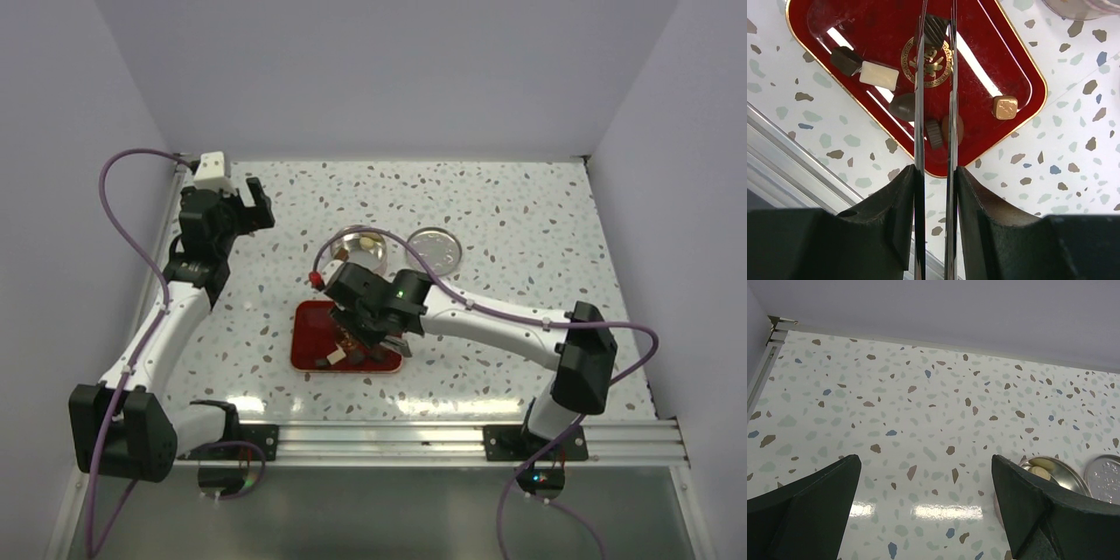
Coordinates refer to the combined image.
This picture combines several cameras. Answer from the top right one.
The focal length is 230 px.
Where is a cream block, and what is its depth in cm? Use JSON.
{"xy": [879, 75], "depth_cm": 22.8}
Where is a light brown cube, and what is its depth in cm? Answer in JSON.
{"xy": [1005, 107], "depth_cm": 25.9}
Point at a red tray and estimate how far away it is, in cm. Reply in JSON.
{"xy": [863, 23], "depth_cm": 22.5}
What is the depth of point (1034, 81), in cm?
25.5
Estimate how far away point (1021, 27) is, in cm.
24.0
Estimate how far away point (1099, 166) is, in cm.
31.4
